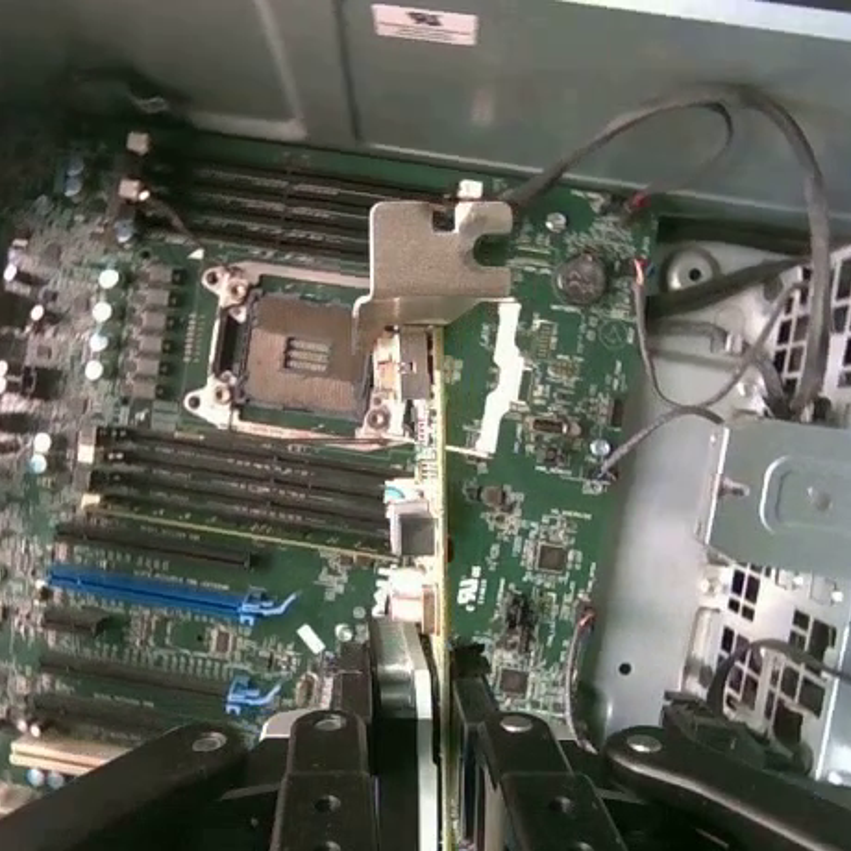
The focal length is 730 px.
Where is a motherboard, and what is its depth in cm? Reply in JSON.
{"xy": [235, 476], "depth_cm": 32.6}
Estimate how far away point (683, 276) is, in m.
0.33
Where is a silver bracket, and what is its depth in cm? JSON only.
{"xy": [807, 498], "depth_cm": 24.1}
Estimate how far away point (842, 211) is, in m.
0.31
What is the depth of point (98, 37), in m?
0.26
